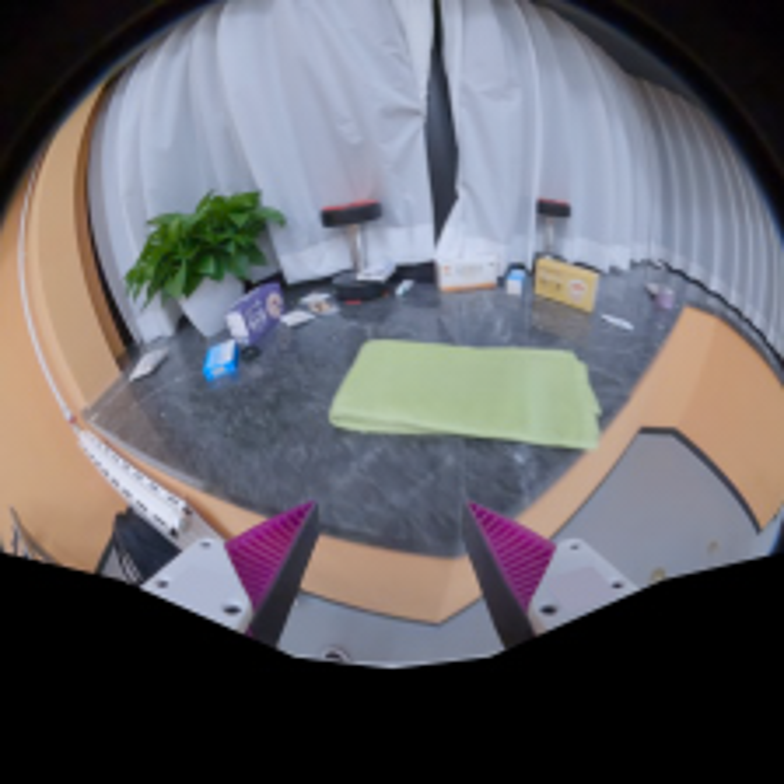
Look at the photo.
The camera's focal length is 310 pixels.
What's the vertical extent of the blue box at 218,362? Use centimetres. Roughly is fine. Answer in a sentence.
It stands 3cm high.
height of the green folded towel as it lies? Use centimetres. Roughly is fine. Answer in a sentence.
I'd say 3cm.
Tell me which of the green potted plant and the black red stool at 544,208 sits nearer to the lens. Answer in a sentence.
The green potted plant is in front.
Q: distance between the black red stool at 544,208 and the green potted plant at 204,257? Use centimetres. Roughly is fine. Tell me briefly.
About 98cm apart.
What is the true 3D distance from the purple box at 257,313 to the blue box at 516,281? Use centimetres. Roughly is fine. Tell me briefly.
Close to 67cm.
